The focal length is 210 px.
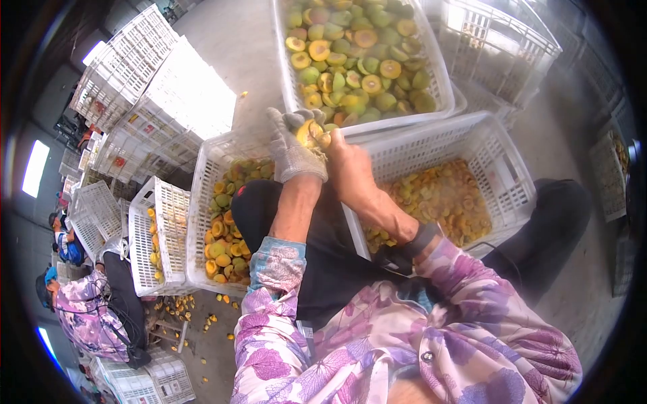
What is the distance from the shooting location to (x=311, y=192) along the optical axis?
0.967ft

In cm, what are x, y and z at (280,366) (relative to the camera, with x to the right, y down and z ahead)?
(-5.1, 19.4, 16.7)

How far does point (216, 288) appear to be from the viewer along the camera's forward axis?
53.5 centimetres

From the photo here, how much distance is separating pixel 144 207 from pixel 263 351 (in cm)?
105.0

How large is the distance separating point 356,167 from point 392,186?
41.7 cm

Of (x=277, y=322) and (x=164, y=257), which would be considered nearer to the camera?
(x=277, y=322)

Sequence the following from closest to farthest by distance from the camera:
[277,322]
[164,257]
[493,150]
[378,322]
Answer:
[277,322] → [378,322] → [493,150] → [164,257]

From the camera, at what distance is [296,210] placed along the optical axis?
28.8cm

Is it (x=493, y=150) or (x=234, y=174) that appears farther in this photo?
(x=234, y=174)

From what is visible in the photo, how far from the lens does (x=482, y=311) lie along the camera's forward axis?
0.582 feet

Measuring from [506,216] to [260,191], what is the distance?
69.6 cm

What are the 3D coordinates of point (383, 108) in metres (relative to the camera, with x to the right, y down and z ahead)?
(0.132, -0.200, 0.443)

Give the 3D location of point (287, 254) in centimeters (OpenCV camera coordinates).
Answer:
(-5.6, 8.7, 28.5)

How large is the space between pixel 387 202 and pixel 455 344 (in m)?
0.222

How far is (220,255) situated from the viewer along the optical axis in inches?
22.54

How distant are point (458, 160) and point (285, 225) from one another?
2.187 feet

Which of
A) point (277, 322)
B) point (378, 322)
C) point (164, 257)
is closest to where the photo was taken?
point (277, 322)

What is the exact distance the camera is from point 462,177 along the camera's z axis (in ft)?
2.037

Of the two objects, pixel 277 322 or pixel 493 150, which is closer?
pixel 277 322

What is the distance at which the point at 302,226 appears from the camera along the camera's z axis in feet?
0.971

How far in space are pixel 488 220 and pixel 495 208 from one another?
0.054m

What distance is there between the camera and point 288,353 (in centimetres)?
19.6

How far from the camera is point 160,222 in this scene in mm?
622
